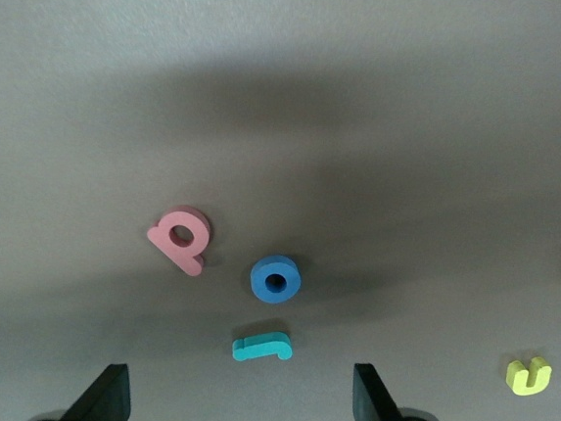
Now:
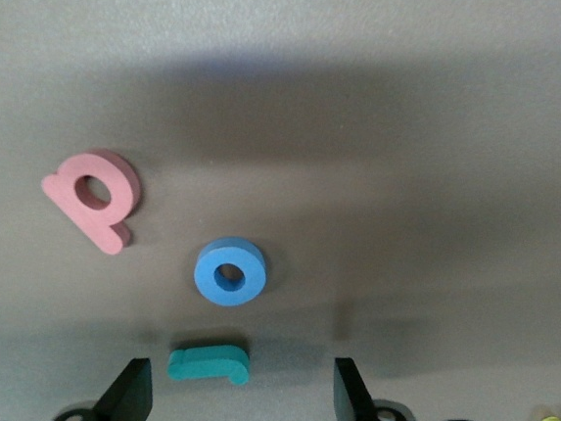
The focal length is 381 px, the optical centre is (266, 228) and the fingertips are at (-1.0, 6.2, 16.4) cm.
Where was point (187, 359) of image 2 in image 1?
[246, 344]
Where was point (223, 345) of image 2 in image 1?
[272, 332]
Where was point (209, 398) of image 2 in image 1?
[262, 372]
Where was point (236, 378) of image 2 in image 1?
[283, 354]
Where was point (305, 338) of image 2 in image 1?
[331, 320]
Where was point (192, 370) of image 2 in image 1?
[251, 352]
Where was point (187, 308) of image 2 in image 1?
[246, 307]
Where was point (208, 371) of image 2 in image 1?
[262, 352]
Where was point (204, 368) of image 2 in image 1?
[259, 350]
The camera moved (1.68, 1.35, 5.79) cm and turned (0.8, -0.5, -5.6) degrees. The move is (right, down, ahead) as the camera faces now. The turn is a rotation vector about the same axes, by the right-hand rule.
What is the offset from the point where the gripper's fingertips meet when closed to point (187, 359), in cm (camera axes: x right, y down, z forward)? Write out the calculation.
In image 1: (246, 344)
Lens distortion: small
With the camera's turn undone = (246, 344) rotated by (-0.8, 0.5, 5.6) degrees = (238, 347)
Shift in x = 238 - 187 = 51 px
Pixels from centre = 238 - 266 = -28 px
Depth = (focal length * move right - pixels from centre * move ahead) / shift = (381 * 1.68 - (-28) * 5.79) / 51 = (640.08 - (-162.12)) / 51 = 802.2 / 51 = 15.7 cm
Right of the camera = (x - centre x) * depth / focal length = (187 - 266) * 15.7 / 381 = -3.3 cm
Down from the camera = (y - centre y) * depth / focal length = (359 - 228) * 15.7 / 381 = 5.4 cm
From the fingertips = (right, down, depth) - fingertips = (-3.3, 5.4, 15.7) - (-1.0, 6.2, 16.4) = (-2.3, -0.8, -0.7) cm
Is that point where the fingertips would close? maybe
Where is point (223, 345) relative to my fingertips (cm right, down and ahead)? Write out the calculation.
In image 1: (272, 332)
Lens distortion: small
With the camera's turn undone = (272, 332) rotated by (-0.8, 0.5, 5.6) degrees = (265, 338)
Shift in x = 265 - 223 = 42 px
Pixels from centre = 265 - 266 = -1 px
Depth = (focal length * move right - pixels from centre * move ahead) / shift = (381 * 1.68 - (-1) * 5.79) / 42 = (640.08 - (-5.79)) / 42 = 645.87 / 42 = 15.4 cm
Right of the camera = (x - centre x) * depth / focal length = (223 - 266) * 15.4 / 381 = -1.7 cm
Down from the camera = (y - centre y) * depth / focal length = (345 - 228) * 15.4 / 381 = 4.7 cm
From the fingertips = (right, down, depth) - fingertips = (-1.7, 4.7, 15.4) - (-1.0, 6.2, 16.4) = (-0.7, -1.5, -1.0) cm
Is that point where the fingertips would close? maybe
